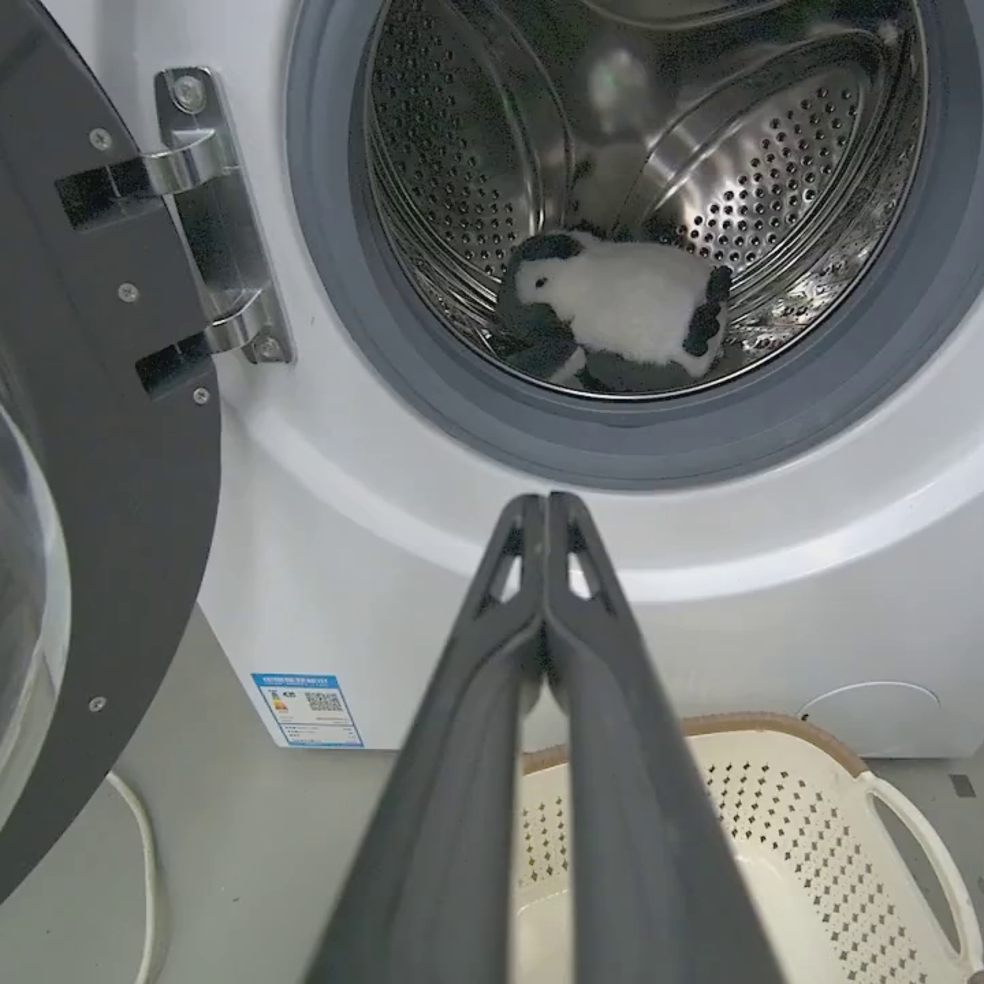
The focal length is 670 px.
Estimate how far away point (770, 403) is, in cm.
41.2
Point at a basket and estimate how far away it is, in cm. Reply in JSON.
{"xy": [843, 910], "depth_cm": 47.9}
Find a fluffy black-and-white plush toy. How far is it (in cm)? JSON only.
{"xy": [612, 305], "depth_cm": 61.4}
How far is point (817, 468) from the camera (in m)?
0.413
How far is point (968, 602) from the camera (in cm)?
45.5
